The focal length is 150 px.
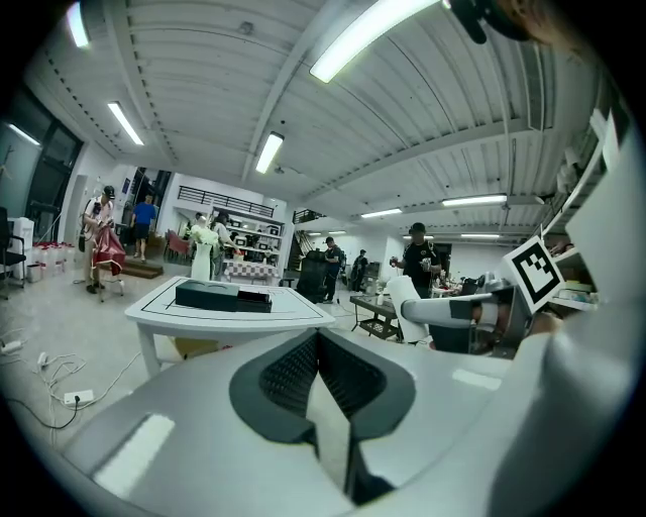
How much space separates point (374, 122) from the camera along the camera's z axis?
5.198ft

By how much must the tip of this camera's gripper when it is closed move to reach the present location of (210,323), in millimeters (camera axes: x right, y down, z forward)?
(-366, 167, 297)

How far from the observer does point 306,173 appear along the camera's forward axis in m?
3.23

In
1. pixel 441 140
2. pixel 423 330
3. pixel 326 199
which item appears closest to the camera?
pixel 423 330

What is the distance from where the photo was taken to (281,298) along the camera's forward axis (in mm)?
865

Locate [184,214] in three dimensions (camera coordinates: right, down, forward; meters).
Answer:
(-5.987, -1.834, 5.225)

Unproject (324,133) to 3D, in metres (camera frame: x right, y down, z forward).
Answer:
(0.061, -1.891, 1.969)

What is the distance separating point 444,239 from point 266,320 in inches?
287.08

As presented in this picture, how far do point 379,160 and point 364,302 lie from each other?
2.41 metres

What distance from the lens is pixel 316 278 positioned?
97.83 inches

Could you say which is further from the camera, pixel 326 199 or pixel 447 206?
pixel 326 199

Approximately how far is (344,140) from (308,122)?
2.089ft

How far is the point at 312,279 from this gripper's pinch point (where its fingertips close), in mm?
2413

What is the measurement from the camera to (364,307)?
1684 mm

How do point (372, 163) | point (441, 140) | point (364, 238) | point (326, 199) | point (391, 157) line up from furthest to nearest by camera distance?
point (364, 238) > point (326, 199) > point (372, 163) > point (391, 157) > point (441, 140)

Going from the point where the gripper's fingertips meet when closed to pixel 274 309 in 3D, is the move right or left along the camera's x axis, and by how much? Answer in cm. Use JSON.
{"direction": "left", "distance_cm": 22.3}

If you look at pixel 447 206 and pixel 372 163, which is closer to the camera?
pixel 372 163

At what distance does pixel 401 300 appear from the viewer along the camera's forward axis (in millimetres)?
192

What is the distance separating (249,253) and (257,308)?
12.208 ft

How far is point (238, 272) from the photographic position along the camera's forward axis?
87.96 inches

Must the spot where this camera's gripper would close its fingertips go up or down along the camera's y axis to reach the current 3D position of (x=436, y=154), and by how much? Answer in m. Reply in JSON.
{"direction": "up", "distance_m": 1.666}

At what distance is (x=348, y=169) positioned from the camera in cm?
281.9

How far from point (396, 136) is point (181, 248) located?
5.70m

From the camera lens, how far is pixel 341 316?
2.94 metres

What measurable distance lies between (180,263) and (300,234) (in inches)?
180.44

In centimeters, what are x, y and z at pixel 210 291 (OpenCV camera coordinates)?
(-42.5, 13.6, 50.5)
